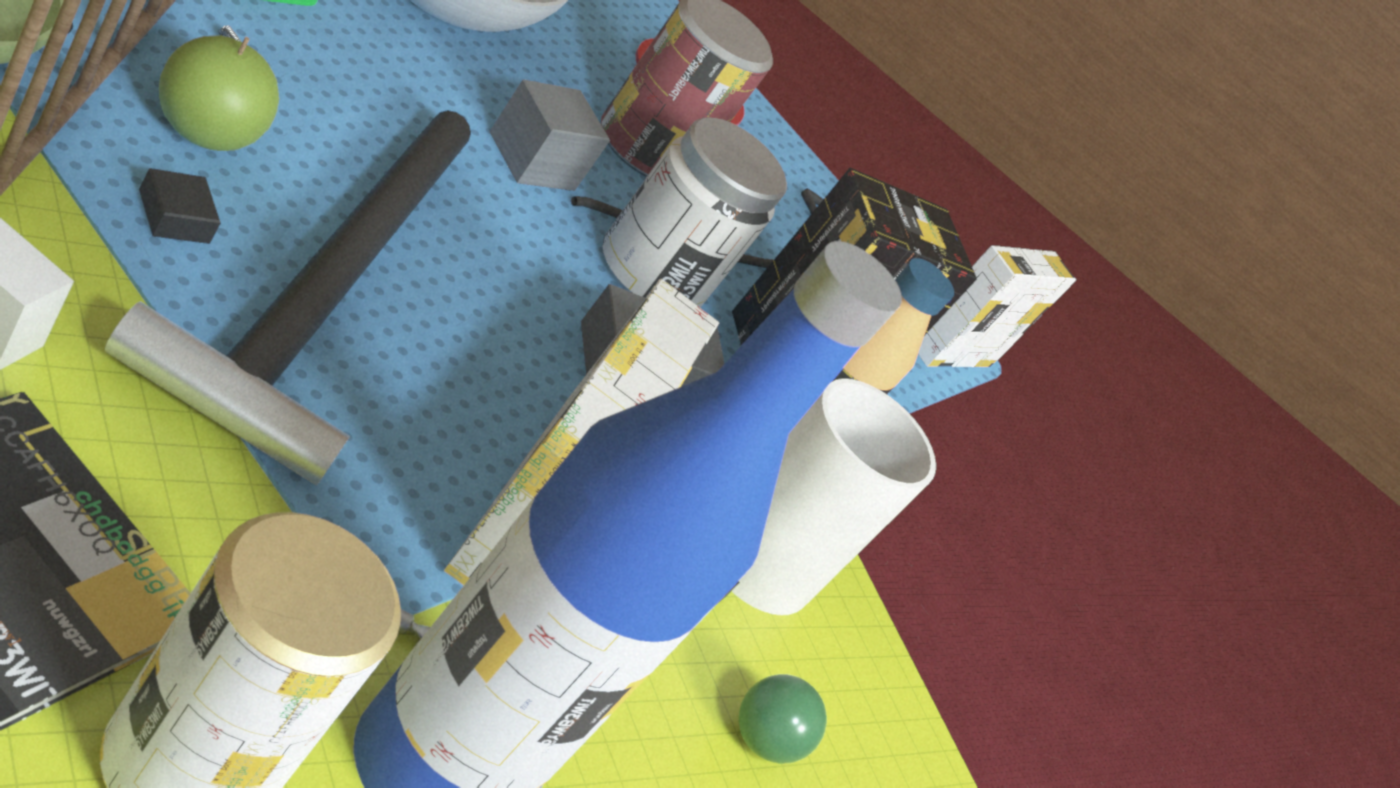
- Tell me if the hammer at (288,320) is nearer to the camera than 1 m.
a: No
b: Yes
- b
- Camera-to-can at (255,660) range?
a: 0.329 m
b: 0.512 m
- b
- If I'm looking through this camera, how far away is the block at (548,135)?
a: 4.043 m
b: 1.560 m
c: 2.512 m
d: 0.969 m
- d
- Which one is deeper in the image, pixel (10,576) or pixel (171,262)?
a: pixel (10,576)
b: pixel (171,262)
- b
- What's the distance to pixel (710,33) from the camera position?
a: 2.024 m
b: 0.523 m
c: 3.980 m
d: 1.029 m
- d
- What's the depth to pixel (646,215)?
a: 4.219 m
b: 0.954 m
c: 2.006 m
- b
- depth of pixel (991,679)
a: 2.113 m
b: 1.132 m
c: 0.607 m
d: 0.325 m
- a
